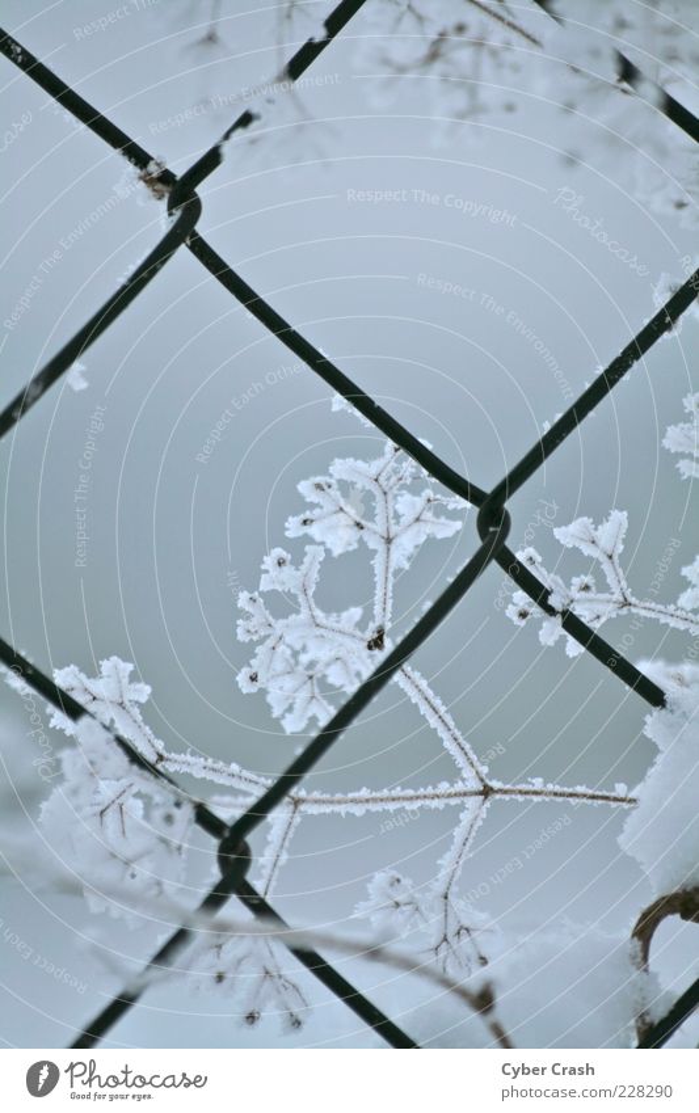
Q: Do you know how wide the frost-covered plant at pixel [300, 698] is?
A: Something like 0.072 m.
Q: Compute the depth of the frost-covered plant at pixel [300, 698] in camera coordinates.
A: Approximately 0.160 m.
